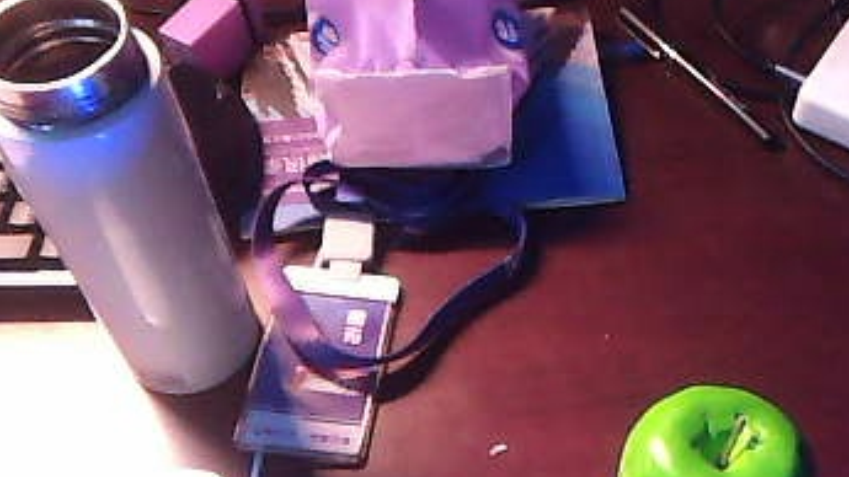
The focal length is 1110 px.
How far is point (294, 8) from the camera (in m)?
0.70
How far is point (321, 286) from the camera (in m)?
0.57
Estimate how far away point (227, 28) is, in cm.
65.1
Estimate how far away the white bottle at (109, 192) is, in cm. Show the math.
Actual size ≈ 6.5 cm
Edge pixels: (45, 228), (193, 145)
Size in pixels = √((193 − 45)² + (228 − 145)²) = 170 px
Depth = focal length × actual size / size in pixels = 1110 × 6.5 / 170 = 42.4 cm
